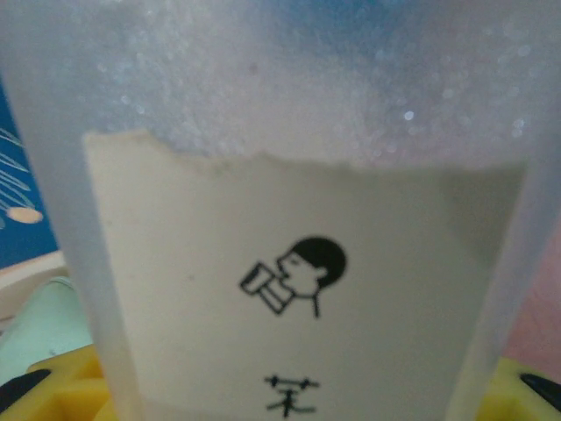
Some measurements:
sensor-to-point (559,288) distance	25 centimetres.
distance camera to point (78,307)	49 centimetres.
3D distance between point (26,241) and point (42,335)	13 centimetres.
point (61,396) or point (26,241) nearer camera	Point (61,396).
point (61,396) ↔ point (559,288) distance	31 centimetres.
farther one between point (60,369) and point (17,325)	Point (17,325).
